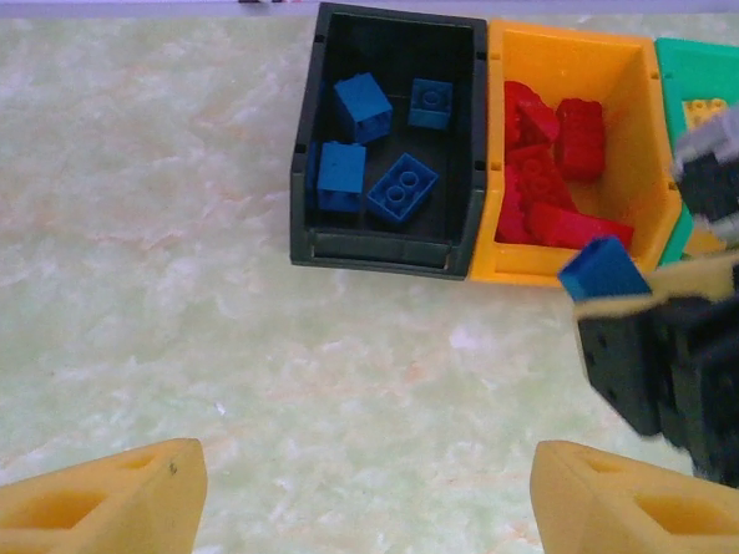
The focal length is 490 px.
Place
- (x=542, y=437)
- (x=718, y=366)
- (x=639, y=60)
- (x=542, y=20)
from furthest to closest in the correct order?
1. (x=542, y=20)
2. (x=639, y=60)
3. (x=542, y=437)
4. (x=718, y=366)

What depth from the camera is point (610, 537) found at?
66mm

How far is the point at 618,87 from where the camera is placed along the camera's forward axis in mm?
373

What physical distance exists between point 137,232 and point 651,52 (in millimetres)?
393

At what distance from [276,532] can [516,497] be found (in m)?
0.15

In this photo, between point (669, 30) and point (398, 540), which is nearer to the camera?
point (398, 540)

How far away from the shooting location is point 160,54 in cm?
42.0

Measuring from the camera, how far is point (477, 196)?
30.1cm

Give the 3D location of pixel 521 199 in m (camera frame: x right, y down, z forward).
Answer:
(0.110, -0.056, 0.357)

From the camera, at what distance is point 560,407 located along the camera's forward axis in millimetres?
335

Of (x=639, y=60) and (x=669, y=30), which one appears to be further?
(x=669, y=30)

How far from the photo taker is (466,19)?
0.35 m

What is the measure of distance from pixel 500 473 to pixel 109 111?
40.7cm

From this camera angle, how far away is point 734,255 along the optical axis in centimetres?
20.6

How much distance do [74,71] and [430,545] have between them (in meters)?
0.46

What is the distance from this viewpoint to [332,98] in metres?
0.37

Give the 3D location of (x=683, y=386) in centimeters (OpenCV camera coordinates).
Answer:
(10.6, 3.7, 16.5)

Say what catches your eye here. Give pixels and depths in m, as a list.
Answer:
- black bin (380, 248): 0.326 m
